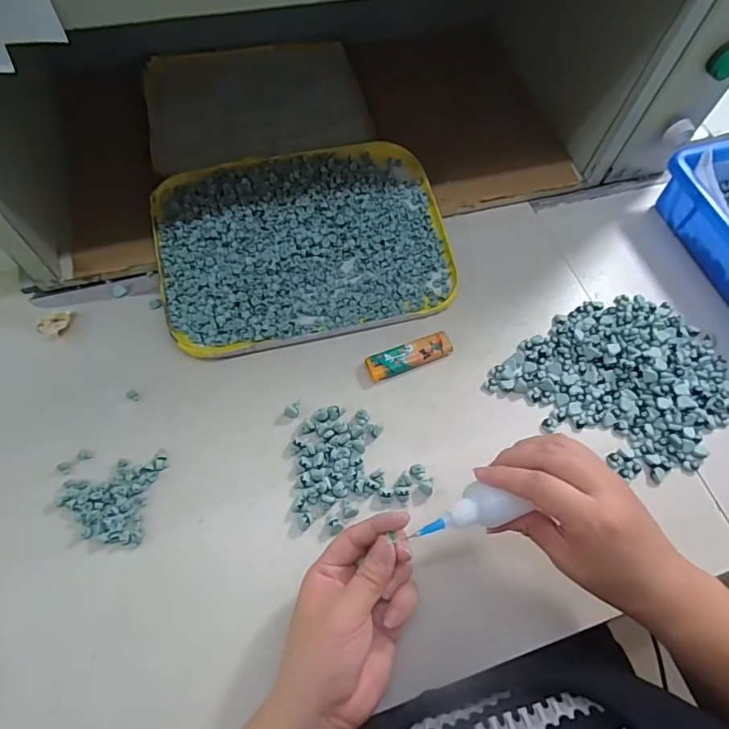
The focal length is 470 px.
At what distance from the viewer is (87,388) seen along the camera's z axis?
0.411 metres

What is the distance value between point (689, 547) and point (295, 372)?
1.144 feet

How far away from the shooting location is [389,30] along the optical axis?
0.653m

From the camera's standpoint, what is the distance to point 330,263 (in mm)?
456

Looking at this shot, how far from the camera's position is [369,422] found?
1.318ft

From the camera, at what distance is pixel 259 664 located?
32.3 cm

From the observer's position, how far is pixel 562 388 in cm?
42.2

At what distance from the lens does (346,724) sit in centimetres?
27.6

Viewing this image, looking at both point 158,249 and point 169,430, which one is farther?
point 158,249

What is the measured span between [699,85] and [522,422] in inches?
14.36

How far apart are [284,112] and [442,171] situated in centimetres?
30.4

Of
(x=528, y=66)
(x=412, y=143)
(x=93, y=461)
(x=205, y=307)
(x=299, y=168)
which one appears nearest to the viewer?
(x=93, y=461)

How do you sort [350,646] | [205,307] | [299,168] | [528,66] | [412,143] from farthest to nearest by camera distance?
[412,143] > [528,66] > [299,168] > [205,307] > [350,646]

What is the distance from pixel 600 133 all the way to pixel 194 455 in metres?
0.510

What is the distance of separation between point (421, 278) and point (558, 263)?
0.151 m

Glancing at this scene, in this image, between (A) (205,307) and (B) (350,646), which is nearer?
(B) (350,646)

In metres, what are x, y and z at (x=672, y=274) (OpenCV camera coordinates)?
(0.320, -0.093, 0.492)

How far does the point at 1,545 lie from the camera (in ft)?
1.138

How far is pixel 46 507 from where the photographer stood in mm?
364

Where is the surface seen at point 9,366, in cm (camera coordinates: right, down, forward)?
(-31.8, 0.2, 42.4)

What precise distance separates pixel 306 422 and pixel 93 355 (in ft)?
0.667

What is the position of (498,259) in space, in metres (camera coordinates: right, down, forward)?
(0.137, -0.107, 0.483)
